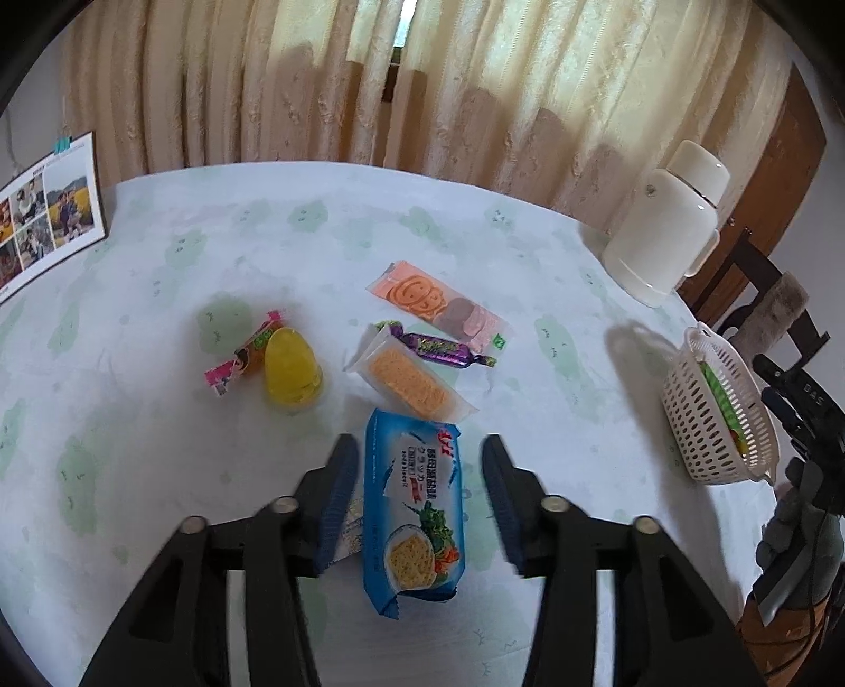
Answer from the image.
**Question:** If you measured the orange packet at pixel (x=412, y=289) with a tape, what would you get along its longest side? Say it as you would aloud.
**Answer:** twelve centimetres

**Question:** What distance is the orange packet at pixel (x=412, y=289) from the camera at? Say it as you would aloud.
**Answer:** twenty-six centimetres

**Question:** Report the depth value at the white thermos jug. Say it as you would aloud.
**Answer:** thirty-one centimetres

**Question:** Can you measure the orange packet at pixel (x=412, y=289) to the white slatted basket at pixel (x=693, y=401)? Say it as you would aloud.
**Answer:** twenty-six centimetres

